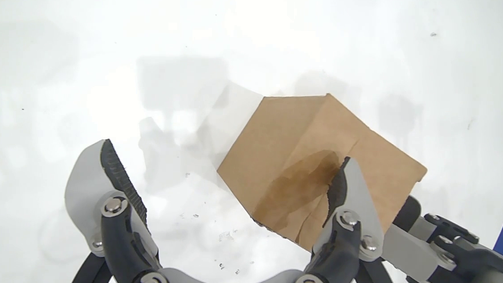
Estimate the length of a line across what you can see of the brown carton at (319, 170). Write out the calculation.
Physical span ≈ 7.8 cm
Edges: (278, 232), (356, 117)
Span in the image = √((356 - 278)² + (232 - 117)²) = 139 px
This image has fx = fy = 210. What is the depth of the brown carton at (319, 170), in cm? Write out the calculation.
Depth = focal length · physical span / span in the image = 210 · 7.8 / 139 = 11.8 cm
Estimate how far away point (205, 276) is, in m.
0.214
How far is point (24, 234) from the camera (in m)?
0.156
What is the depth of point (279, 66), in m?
0.184
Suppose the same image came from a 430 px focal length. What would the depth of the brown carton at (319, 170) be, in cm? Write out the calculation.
Depth = focal length · physical span / span in the image = 430 · 7.8 / 139 = 24.1 cm
